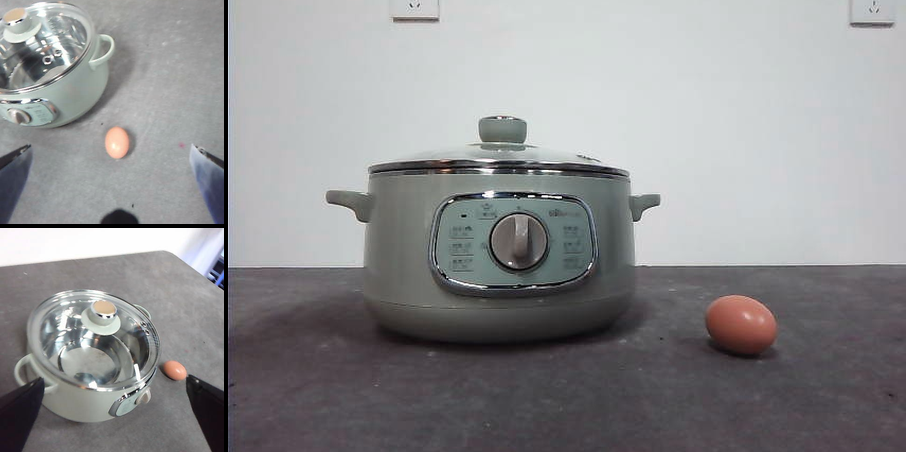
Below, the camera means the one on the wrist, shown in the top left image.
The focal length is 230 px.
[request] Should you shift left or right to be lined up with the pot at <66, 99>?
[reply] Looks like left.
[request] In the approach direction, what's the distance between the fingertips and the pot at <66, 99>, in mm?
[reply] Looks like 265mm.
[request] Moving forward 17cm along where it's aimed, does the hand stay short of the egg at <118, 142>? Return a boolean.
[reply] True
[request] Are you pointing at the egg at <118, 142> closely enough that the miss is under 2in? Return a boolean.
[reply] False
